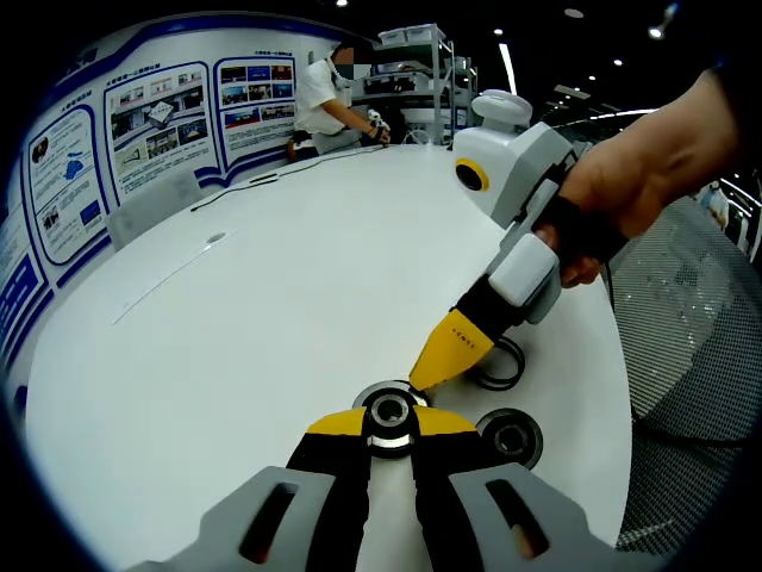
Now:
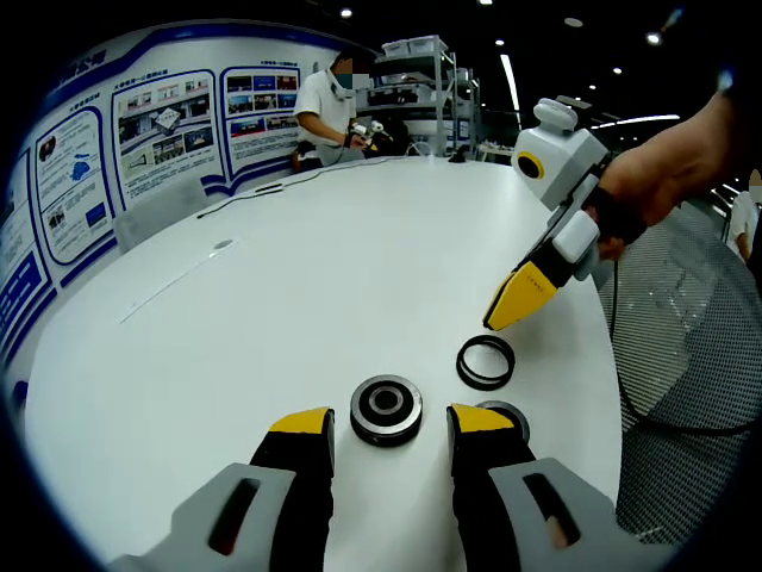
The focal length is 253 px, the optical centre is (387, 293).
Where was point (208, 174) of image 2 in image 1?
[203, 166]
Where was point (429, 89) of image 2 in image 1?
[426, 78]
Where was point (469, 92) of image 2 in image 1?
[467, 80]
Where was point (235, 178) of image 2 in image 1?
[230, 169]
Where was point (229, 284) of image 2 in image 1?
[222, 280]
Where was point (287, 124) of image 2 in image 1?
[282, 114]
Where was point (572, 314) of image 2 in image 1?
[579, 310]
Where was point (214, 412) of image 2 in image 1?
[209, 421]
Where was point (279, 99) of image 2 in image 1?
[274, 89]
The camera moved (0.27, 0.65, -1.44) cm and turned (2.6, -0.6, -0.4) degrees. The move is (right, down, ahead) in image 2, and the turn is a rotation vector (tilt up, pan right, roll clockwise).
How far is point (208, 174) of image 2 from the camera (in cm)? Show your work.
Match in image 1: (203, 166)
Lens distortion: too large to triangulate
Depth ≈ 155.9 cm
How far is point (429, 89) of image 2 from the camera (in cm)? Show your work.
Match in image 1: (426, 78)
Lens distortion: too large to triangulate
Depth ≈ 192.2 cm
